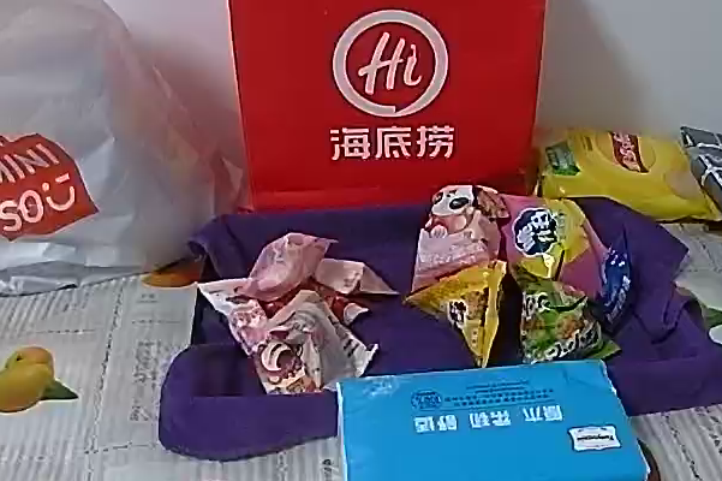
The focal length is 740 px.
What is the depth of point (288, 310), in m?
0.474
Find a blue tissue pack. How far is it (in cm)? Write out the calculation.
Pixel: (449, 458)
Endpoints: (343, 469), (636, 441)
Apparent span = √((636 − 343)² + (469 − 441)²) = 294 px
Real span ≈ 15.3 cm
Distance = focal length × real span / apparent span = 740 × 15.3 / 294 = 38.5 cm
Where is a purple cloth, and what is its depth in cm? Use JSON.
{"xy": [215, 415], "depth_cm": 41.6}
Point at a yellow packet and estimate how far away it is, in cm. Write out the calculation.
Pixel: (463, 301)
Endpoints: (453, 324), (505, 267)
Apparent span = √((505 − 453)² + (324 − 267)²) = 77 px
Real span ≈ 5.1 cm
Distance = focal length × real span / apparent span = 740 × 5.1 / 77 = 49.0 cm
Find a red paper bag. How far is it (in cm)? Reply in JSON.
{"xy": [389, 18], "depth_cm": 49.8}
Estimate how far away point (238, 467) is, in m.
0.425
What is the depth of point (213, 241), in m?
0.545
